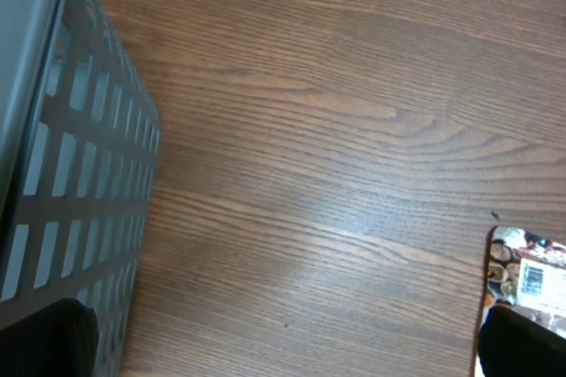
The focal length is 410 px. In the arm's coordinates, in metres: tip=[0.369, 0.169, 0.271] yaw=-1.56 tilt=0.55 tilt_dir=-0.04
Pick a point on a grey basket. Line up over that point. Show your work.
Grey basket: at (21, 115)
Where the gripper would land: (273, 248)
Gap right in the image: about -0.069 m
Gap up in the image: about 0.051 m
Image right, in the arm's axes = (cos(yaw), sin(yaw)) = (cos(-1.56), sin(-1.56)) = (0.011, -1.000)
Image up, in the arm's axes = (-sin(yaw), cos(yaw)) = (1.000, 0.011)
Move = gap right * image right + gap up * image up = -0.069 * (0.011, -1.000) + 0.051 * (1.000, 0.011) = (0.050, 0.070) m
Goal = tip + move = (0.369, 0.169) + (0.050, 0.070) = (0.419, 0.239) m
Length of the move = sqrt(0.050^2 + 0.070^2) = 0.086 m
Already lined up (within 0.02 m)? 0.086 >= 0.02, so no
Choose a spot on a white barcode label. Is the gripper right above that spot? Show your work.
White barcode label: at (552, 287)
Where the gripper would land: (273, 248)
Gap right in the image: about 0.259 m
Gap up in the image: about -0.036 m
Image right, in the arm's axes = (cos(yaw), sin(yaw)) = (cos(-1.56), sin(-1.56)) = (0.011, -1.000)
Image up, in the arm's axes = (-sin(yaw), cos(yaw)) = (1.000, 0.011)
Move = gap right * image right + gap up * image up = 0.259 * (0.011, -1.000) + (-0.036) * (1.000, 0.011) = (-0.033, -0.259) m
Goal = tip + move = (0.369, 0.169) + (-0.033, -0.259) = (0.336, -0.090) m
Length of the move = sqrt((-0.033)^2 + (-0.259)^2) = 0.261 m
Lined up (within 0.02 m)? 0.261 >= 0.02, so no
